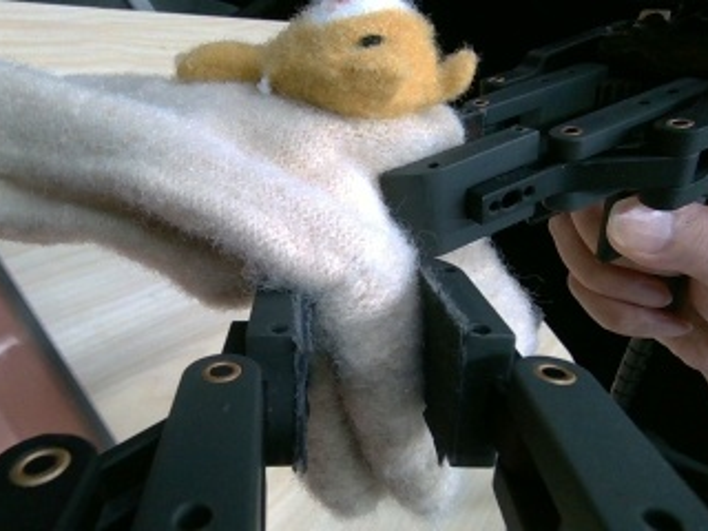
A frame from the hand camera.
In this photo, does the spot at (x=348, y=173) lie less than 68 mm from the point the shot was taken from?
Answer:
No.
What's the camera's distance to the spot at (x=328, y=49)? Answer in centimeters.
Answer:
11.9 cm.
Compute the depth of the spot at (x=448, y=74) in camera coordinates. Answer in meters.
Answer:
0.140 m.
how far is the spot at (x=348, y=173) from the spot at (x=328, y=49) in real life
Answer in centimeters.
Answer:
3.1 cm.
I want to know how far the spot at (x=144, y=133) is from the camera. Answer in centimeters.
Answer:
10.5 cm.
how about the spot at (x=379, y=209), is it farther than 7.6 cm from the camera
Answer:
Yes.
